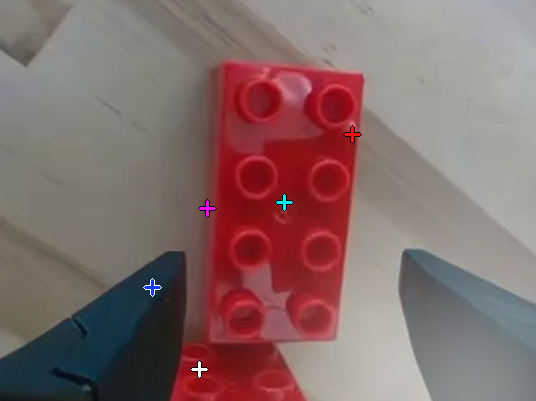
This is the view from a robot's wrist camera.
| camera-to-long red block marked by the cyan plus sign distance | 11.7 cm |
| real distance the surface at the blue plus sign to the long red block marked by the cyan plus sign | 4.1 cm |
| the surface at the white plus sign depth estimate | 12.7 cm |
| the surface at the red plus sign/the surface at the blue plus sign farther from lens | The surface at the red plus sign |
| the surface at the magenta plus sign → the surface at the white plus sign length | 3.9 cm |
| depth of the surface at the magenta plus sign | 13.5 cm |
